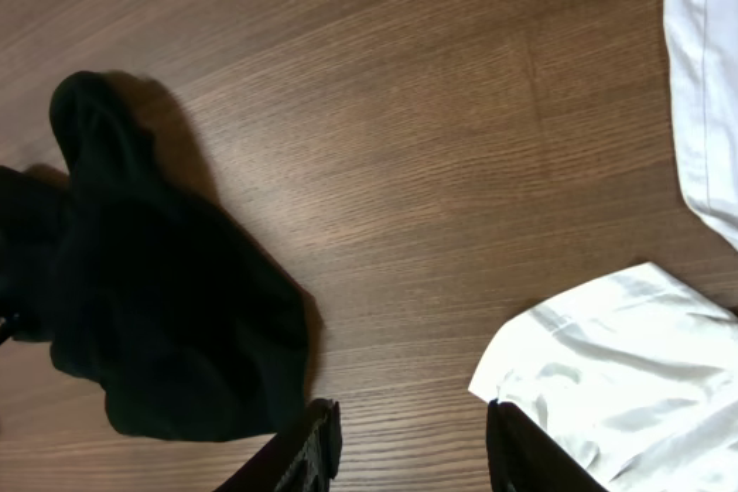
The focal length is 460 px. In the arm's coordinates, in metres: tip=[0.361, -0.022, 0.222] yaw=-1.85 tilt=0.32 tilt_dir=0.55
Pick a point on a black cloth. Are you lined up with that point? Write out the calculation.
Black cloth: pixel (129, 277)
Spot straight below the gripper: (496, 234)
Gap right in the picture ≈ -0.284 m
Gap up in the picture ≈ -0.042 m
Picture right, in the arm's axes = (cos(yaw), sin(yaw)) = (cos(-1.85), sin(-1.85)) = (-0.276, -0.961)
Picture up, in the arm's axes = (-sin(yaw), cos(yaw)) = (0.961, -0.276)
Move = gap right × picture right + gap up × picture up = -0.284 × (-0.276, -0.961) + (-0.042) × (0.961, -0.276) = (0.038, 0.285) m
Goal = tip + move = (0.361, -0.022) + (0.038, 0.285) = (0.399, 0.263) m
Distance to move = √(0.038² + 0.285²) = 0.288 m
Lined up (within 0.02 m)? 0.288 ≥ 0.02, so no
